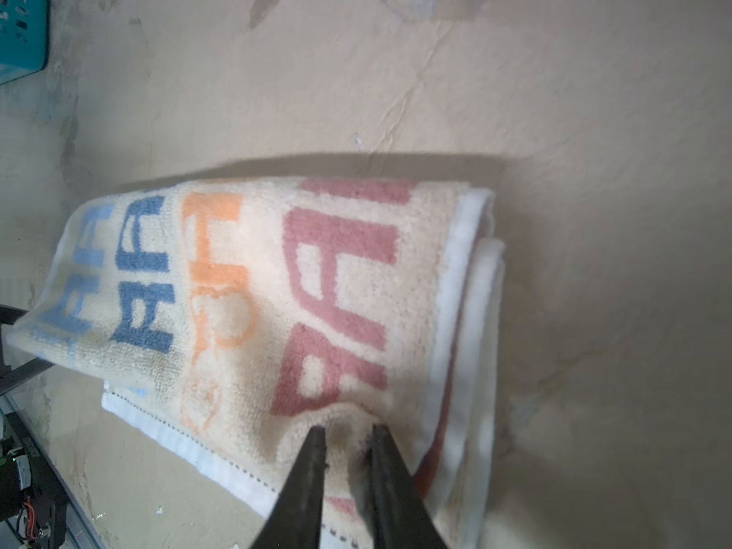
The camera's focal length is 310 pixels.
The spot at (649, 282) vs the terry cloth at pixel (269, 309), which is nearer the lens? the spot at (649, 282)
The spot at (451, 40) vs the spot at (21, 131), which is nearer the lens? the spot at (451, 40)
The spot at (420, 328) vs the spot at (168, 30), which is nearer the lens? the spot at (420, 328)
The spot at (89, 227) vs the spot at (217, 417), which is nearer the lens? the spot at (217, 417)
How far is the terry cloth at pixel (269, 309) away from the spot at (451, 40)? 10.9 cm
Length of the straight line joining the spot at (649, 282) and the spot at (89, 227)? 27.1 cm
